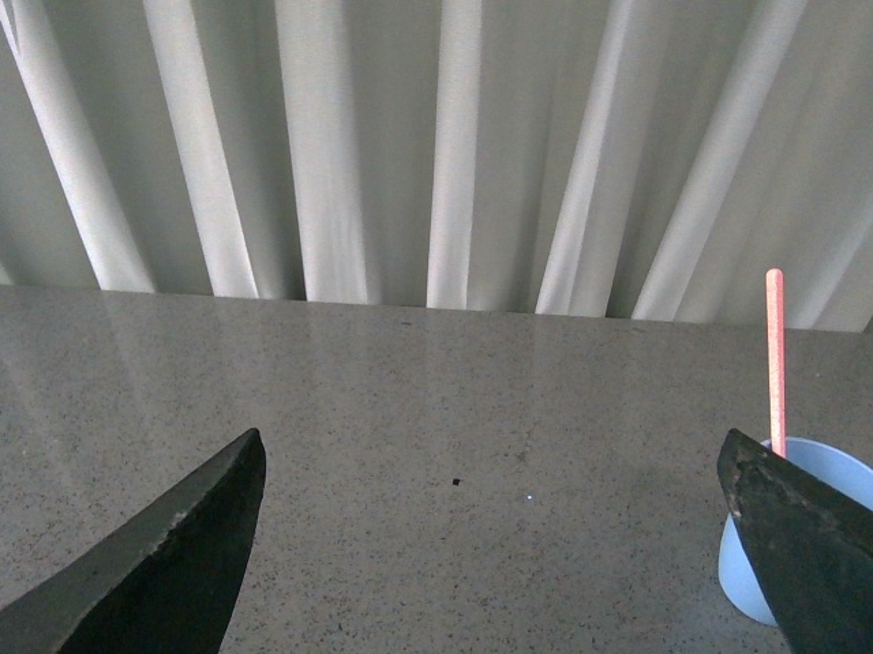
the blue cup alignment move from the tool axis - Right by 23.3cm, then down by 16.5cm
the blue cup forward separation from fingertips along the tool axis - 17.2cm
